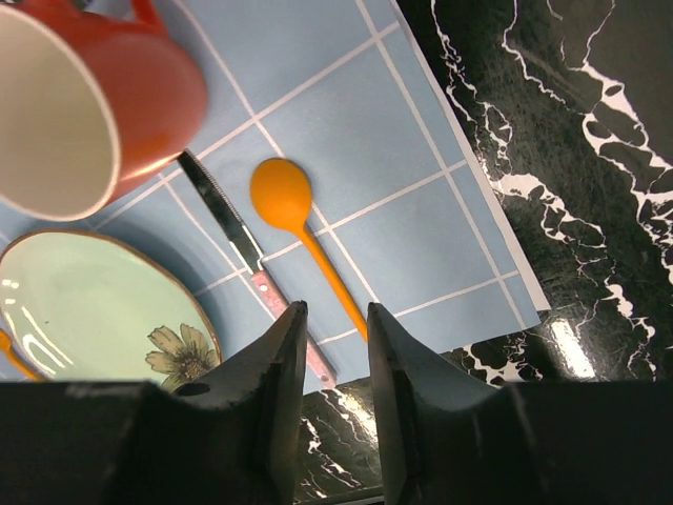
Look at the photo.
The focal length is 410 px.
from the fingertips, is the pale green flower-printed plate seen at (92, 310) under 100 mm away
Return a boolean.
false

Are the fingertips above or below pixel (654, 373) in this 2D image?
In the 2D image, the fingertips are above pixel (654, 373).

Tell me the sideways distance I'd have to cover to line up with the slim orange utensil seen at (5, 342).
My estimate is 328 mm to the left.

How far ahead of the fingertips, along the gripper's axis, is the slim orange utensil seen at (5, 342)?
About 114 mm along the axis.

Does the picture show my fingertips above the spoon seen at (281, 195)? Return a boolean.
False.

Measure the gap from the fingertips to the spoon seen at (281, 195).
Approximately 126 mm.

